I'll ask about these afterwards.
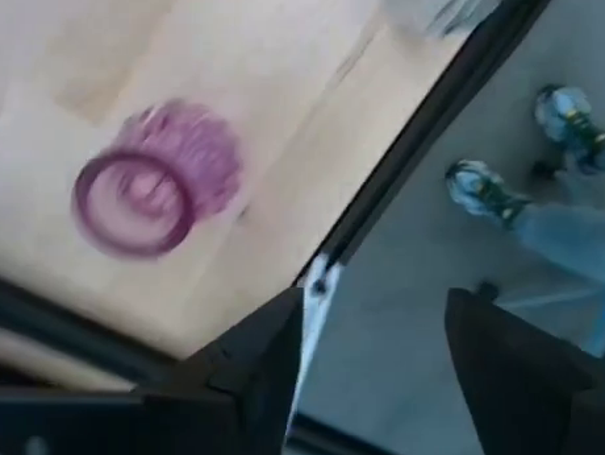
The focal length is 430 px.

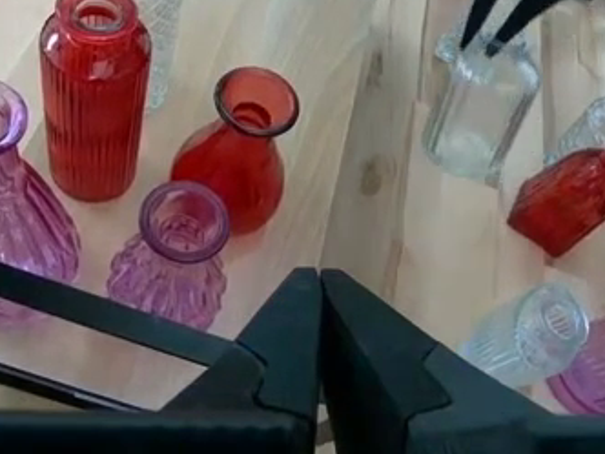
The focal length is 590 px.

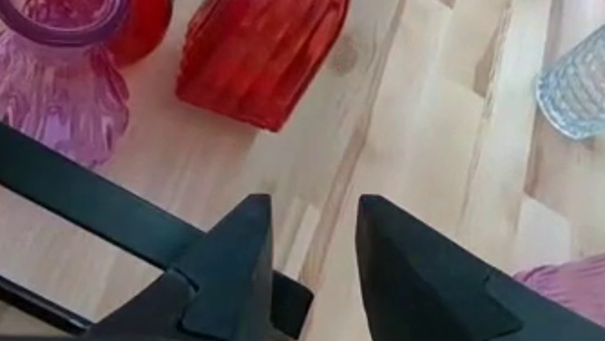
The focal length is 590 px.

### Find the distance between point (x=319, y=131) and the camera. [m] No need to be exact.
0.36 meters

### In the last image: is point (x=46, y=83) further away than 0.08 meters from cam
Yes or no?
yes

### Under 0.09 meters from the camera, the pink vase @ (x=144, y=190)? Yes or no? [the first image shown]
no

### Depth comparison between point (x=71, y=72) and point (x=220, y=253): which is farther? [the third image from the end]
point (x=220, y=253)

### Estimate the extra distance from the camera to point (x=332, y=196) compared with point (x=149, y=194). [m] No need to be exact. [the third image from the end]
0.12 meters

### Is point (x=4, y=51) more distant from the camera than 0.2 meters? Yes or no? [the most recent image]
no

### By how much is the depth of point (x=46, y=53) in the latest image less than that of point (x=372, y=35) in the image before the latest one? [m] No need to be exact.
0.40 meters

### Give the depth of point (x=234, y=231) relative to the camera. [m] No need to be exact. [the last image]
0.09 meters

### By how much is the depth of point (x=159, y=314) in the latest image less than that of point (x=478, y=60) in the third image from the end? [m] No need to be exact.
0.18 meters

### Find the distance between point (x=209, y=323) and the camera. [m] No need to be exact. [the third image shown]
0.06 meters

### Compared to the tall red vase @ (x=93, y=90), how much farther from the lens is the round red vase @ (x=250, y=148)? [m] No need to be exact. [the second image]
0.04 meters

